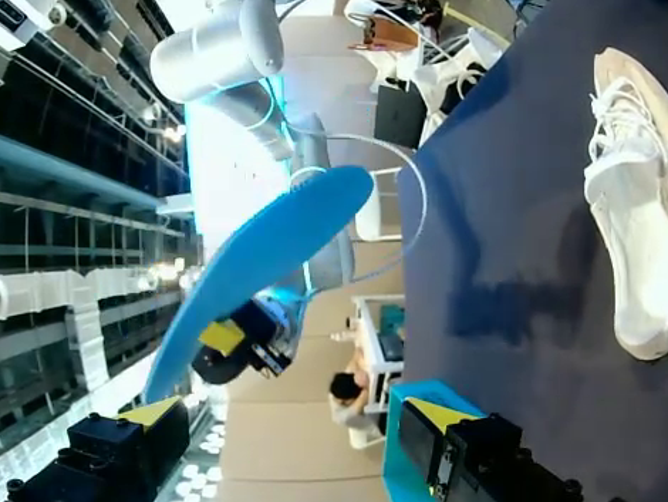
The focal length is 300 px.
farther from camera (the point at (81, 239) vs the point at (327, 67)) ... the point at (81, 239)
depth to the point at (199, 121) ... 1.71 m
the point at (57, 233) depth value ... 3.33 m
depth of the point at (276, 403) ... 2.55 m
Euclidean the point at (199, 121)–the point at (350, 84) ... 1.17 m
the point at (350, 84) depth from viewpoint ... 2.12 m
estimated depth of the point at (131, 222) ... 5.21 m
